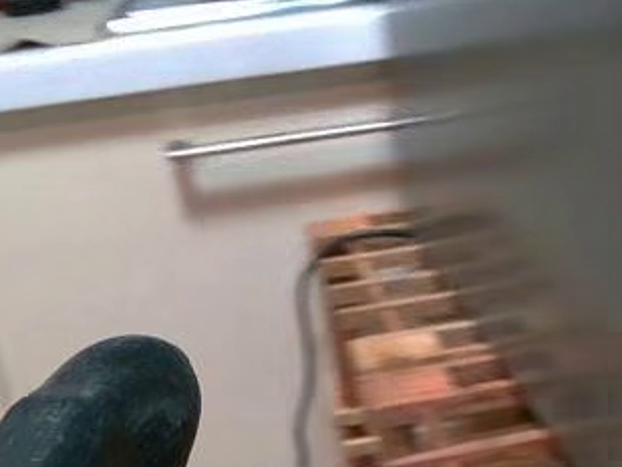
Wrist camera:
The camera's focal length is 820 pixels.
> Which object lies further away from the lens, point 125,262 or point 119,445? Tell me briefly.
Point 125,262 is further away.
> Estimate the distance between the camera and the cabinet @ 9,321. Tell me briefly.
Depth: 68.2 cm.
> From where this photo was taken, how far away is point 524,379? Tell me briefly.
About 41.2 cm.
> Camera-wise, point 317,433 or point 296,9, which is closer? Tell me briefly.
It looks like point 296,9 is nearer.
> What depth would a depth sensor at the camera report for point 451,268? Tell me briefly.
That's 53.2 cm.
> Please tell me the depth of point 180,258 as seen from the camera. Tell me briefly.
Depth: 67.8 cm.
> How far is it from point 451,268 over to the cabinet @ 9,321? Tell me briefly.
It comes to 37.5 cm.
